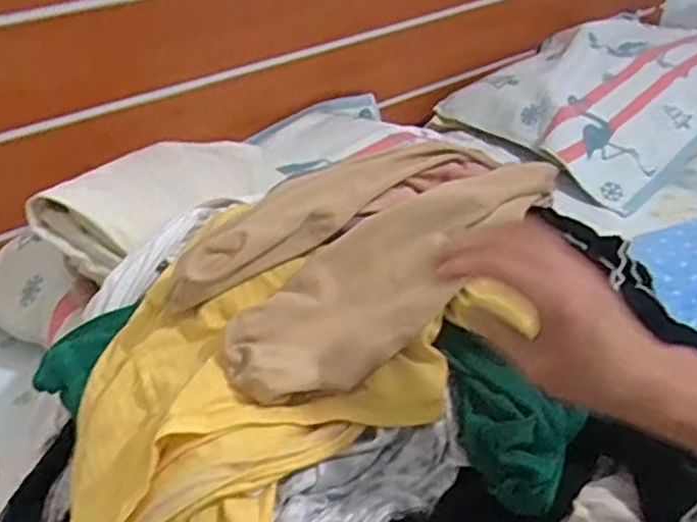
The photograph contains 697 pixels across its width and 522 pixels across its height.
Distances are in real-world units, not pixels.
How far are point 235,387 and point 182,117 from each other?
846 millimetres

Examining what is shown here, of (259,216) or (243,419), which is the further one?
(259,216)

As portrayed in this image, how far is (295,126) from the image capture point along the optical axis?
1.214 m

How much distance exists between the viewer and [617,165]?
1276mm

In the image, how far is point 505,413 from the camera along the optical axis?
53.3 cm

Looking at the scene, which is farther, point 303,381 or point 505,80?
point 505,80

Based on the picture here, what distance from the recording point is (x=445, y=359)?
556 millimetres

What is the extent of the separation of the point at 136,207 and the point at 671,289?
709 millimetres

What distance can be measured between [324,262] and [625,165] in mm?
908

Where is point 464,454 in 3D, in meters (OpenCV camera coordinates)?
(0.090, 0.149, 0.544)

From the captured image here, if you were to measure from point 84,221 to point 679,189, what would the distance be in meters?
1.035

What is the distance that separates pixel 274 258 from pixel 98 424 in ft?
0.603

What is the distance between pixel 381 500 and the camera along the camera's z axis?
0.485 metres

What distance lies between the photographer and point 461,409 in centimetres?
55.3

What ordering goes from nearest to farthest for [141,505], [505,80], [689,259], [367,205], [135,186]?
[141,505]
[367,205]
[135,186]
[689,259]
[505,80]

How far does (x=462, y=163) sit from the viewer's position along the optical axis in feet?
2.235

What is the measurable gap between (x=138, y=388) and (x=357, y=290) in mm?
184

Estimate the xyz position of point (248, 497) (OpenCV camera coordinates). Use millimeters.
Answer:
(-65, 154, 460)

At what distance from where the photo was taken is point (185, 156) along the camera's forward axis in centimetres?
88.2

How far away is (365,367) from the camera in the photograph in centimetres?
52.9

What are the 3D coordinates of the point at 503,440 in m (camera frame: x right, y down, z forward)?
(0.117, 0.135, 0.531)

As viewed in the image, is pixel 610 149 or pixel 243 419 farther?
pixel 610 149

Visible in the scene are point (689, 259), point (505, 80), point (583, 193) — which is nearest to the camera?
point (689, 259)
